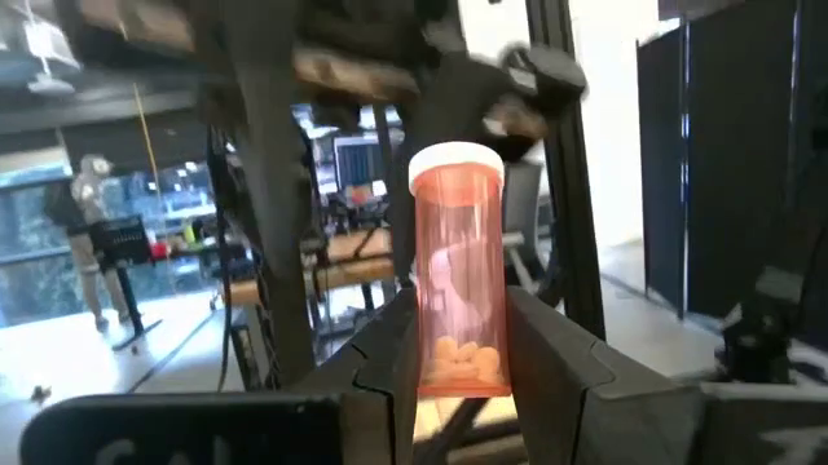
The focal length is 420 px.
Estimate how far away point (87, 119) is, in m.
3.770
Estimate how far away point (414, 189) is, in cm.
11.3
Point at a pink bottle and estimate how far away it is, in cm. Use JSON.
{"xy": [456, 168], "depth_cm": 10.6}
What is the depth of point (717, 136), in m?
2.141
